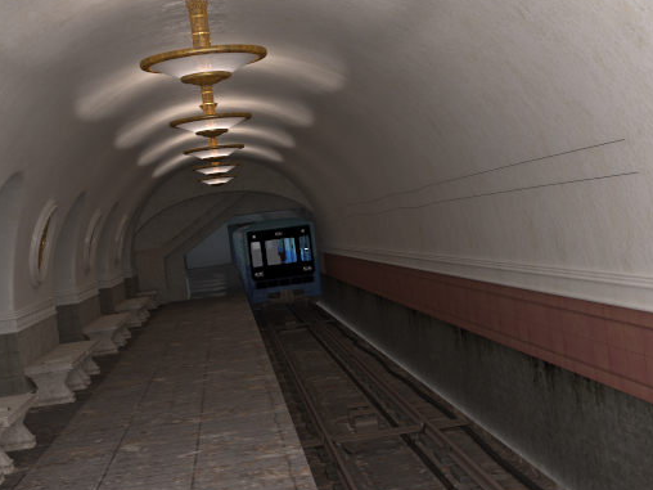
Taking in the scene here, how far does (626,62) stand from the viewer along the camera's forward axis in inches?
267

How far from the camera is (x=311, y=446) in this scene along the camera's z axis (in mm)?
14916

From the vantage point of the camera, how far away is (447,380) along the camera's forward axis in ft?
54.9

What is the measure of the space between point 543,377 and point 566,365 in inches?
48.9

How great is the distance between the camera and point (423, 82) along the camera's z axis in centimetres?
1122

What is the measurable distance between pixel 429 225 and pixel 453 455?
12.9 ft

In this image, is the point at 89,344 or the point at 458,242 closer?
the point at 458,242

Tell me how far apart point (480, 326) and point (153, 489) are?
5.83m

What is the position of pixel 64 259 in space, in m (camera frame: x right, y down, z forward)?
(-4.63, 0.25, 20.23)

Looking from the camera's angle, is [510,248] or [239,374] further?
[239,374]

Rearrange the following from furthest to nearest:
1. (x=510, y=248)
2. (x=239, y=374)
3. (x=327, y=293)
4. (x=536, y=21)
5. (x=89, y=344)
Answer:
(x=327, y=293)
(x=89, y=344)
(x=239, y=374)
(x=510, y=248)
(x=536, y=21)

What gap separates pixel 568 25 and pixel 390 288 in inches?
547

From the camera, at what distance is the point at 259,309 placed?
116ft

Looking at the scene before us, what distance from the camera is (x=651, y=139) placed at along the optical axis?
280 inches

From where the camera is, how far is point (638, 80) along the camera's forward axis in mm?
6812

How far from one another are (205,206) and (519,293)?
23065 millimetres

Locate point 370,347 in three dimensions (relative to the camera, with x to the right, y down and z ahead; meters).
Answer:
(0.98, 2.27, 25.22)

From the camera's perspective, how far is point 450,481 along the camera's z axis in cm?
1222

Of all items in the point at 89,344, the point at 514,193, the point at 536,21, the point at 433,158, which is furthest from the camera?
the point at 89,344

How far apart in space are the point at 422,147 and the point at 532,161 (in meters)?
4.00

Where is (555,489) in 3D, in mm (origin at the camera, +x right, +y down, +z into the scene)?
(2258, 2402, 11229)

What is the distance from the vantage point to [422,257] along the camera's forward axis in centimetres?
1681

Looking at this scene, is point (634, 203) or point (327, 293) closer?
point (634, 203)
